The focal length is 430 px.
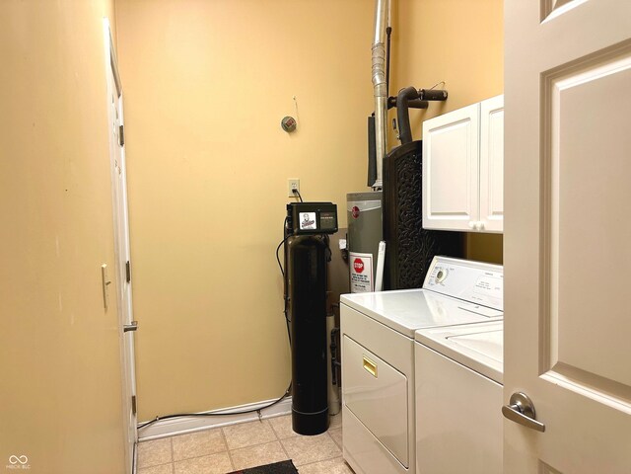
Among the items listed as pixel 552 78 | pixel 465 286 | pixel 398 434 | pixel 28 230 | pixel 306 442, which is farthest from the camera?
pixel 306 442

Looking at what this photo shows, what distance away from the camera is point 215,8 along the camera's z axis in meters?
2.63

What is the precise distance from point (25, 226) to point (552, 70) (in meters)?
0.93

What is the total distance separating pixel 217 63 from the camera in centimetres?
266

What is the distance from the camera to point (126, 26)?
2455mm

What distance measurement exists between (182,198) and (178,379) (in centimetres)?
111

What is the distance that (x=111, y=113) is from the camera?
1809 mm

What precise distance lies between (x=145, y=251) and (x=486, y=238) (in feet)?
6.38

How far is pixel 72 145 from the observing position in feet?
3.17

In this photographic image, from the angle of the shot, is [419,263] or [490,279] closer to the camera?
[490,279]

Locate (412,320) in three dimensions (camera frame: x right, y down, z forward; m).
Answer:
(0.39, 0.33, 1.72)

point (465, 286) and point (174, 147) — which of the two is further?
point (174, 147)

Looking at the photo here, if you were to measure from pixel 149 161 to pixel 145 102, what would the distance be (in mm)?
344

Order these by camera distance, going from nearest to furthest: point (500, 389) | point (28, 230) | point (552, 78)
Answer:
point (28, 230) → point (552, 78) → point (500, 389)

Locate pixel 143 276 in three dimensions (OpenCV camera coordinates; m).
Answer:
(-1.02, 0.24, 2.56)

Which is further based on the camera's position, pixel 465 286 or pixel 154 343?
pixel 154 343

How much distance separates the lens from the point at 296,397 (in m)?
2.64

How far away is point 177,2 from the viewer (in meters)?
2.54

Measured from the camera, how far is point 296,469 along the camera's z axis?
7.36ft

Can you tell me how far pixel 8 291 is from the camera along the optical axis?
52cm

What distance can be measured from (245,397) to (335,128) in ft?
6.19

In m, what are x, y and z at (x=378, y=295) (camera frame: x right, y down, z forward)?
(0.32, 0.30, 2.20)

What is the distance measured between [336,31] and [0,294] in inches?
113
